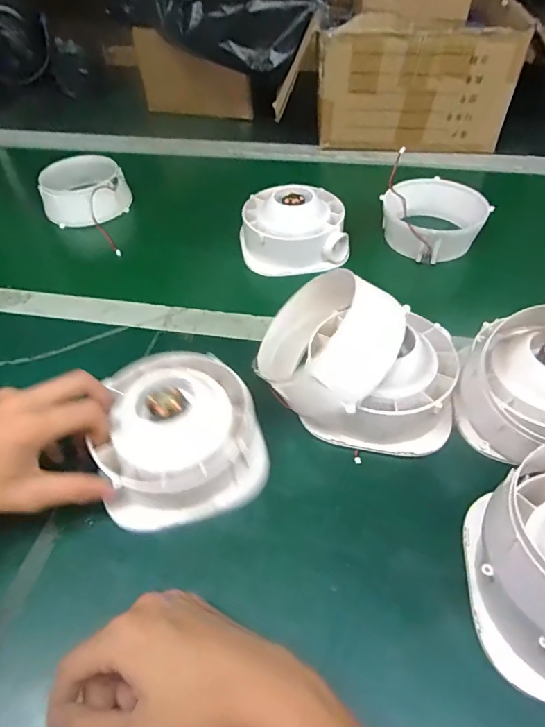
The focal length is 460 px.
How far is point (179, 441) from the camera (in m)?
0.339
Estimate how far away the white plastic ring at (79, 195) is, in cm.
67.0
